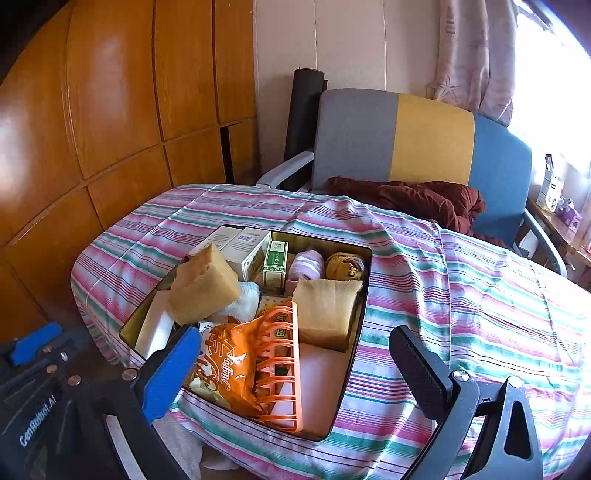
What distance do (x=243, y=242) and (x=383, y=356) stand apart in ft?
0.85

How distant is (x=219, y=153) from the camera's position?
1099 millimetres

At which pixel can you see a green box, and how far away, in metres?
(275, 261), 0.318 metres

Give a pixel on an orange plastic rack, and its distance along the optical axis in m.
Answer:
(281, 369), 0.200 m

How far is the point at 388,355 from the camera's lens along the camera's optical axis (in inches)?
9.73

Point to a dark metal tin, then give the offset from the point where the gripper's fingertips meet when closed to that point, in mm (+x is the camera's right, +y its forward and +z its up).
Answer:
[354, 325], offset (66, 109, -36)

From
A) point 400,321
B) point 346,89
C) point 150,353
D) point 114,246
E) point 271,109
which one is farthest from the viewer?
point 271,109

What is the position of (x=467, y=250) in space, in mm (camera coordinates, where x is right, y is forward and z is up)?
(391, 405, 21)

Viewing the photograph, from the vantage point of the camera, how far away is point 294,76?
96.8 cm

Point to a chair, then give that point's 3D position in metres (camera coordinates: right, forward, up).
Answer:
(406,143), at (0.491, 0.819, 0.508)

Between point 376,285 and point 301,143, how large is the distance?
38.71 inches

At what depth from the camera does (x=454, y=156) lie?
0.74 m

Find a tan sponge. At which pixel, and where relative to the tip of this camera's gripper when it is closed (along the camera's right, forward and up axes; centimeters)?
(203, 284), offset (-9.7, 9.8, 1.0)

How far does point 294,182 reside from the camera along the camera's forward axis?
117.1 centimetres

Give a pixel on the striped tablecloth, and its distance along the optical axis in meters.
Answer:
(461, 295), 0.306 meters

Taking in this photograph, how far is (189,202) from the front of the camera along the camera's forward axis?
611 mm

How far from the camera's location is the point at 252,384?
197 millimetres

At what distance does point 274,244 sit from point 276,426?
0.827 ft

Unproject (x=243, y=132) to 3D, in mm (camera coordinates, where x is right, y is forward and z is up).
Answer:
(-305, 1203, 773)

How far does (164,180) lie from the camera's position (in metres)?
0.83

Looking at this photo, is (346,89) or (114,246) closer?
(114,246)

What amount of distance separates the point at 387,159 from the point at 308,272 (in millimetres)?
843

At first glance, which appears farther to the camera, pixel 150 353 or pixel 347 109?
pixel 347 109
